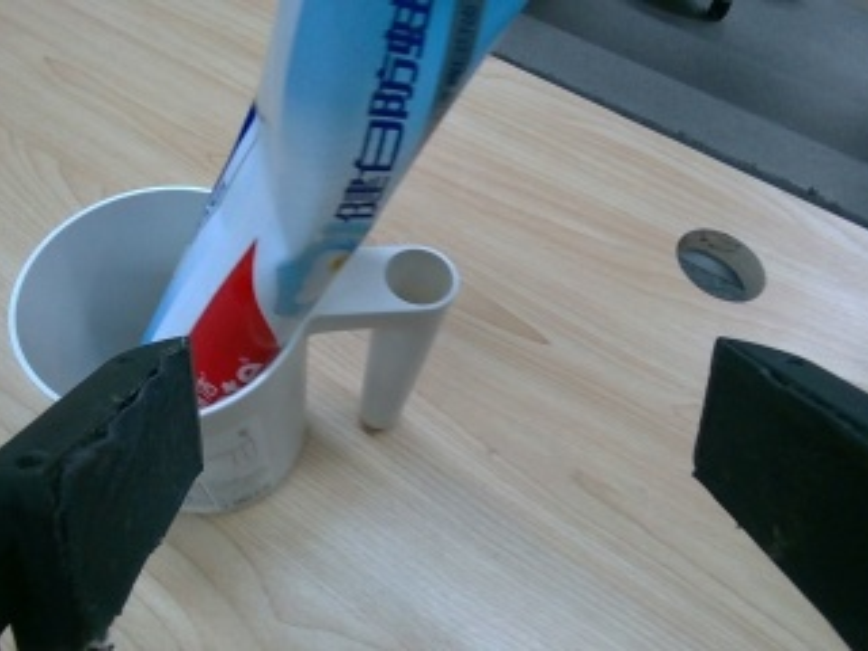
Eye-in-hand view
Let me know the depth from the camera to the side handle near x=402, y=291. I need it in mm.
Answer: 173 mm from the camera.
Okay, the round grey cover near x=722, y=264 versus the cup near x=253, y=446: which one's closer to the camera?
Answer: The closer one is the cup.
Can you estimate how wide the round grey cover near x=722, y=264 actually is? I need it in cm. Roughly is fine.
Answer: Around 5 cm across.
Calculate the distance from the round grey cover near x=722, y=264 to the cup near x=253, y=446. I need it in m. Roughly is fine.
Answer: My estimate is 0.29 m.
